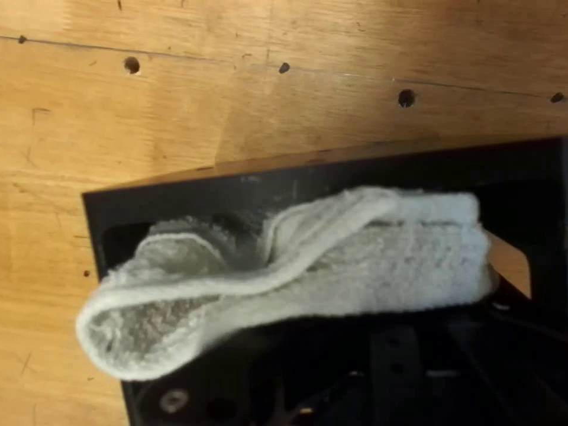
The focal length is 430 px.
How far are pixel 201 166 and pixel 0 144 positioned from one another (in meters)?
0.131

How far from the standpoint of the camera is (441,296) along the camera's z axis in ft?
0.358

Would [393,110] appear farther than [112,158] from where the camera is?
No

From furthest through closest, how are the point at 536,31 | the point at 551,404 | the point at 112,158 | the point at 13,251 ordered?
the point at 13,251
the point at 112,158
the point at 536,31
the point at 551,404

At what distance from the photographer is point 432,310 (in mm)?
116

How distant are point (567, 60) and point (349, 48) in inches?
4.43

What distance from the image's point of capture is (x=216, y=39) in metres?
0.247

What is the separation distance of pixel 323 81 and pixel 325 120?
0.071ft

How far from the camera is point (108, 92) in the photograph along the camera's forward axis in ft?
0.864

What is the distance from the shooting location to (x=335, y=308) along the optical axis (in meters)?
0.108

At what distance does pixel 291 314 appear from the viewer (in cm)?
10.7

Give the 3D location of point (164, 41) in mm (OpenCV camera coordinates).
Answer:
(-68, -98, 252)

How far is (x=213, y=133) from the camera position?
0.257 m

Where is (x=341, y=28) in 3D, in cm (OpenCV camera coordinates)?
(3.1, -10.0, 23.5)

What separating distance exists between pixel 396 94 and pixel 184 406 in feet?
0.657

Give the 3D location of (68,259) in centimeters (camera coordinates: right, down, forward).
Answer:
(-13.9, 3.0, 28.7)

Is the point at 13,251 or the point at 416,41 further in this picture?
the point at 13,251

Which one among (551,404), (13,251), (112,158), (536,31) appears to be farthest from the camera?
(13,251)

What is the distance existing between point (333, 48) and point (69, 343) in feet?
0.834

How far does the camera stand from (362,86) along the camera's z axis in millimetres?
239

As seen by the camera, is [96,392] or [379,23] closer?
[379,23]

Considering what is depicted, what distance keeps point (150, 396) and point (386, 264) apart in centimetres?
6.0

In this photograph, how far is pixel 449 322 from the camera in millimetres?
104
